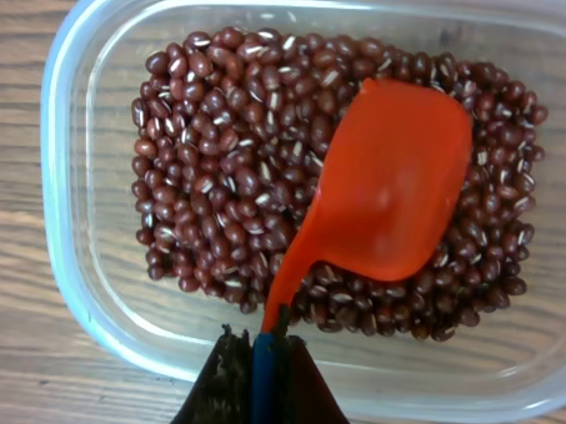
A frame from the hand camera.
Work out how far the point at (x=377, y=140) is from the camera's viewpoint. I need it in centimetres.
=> 11.2 cm
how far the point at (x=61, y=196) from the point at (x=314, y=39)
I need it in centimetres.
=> 13.1 cm
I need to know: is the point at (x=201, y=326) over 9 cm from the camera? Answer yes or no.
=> yes
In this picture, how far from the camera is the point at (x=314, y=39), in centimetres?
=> 12.4 cm
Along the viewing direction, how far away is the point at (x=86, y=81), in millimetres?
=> 171 mm
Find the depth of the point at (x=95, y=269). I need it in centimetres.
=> 19.2 cm
